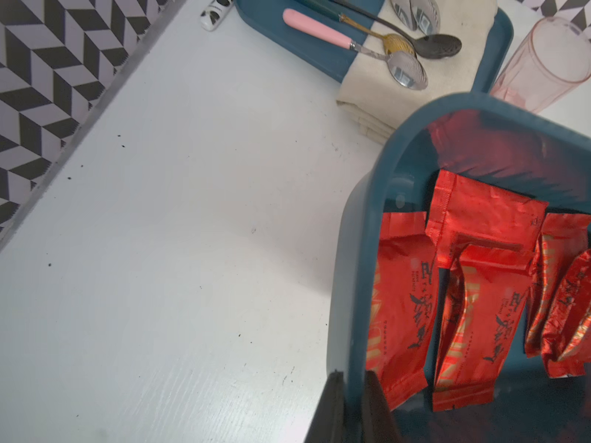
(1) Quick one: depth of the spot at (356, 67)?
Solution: 11.5 inches.
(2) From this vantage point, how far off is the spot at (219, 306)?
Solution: 10.3 inches.
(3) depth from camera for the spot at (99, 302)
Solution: 10.6 inches.
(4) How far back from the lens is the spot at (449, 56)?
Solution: 11.7 inches.
